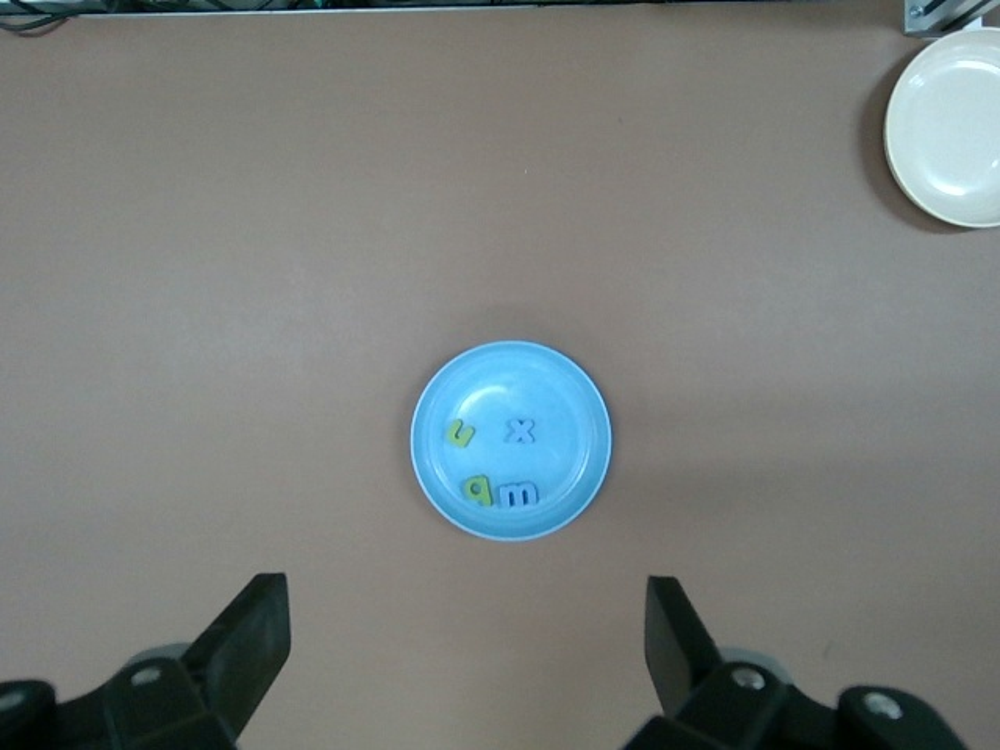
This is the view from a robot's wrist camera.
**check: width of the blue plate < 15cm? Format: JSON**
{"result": false}

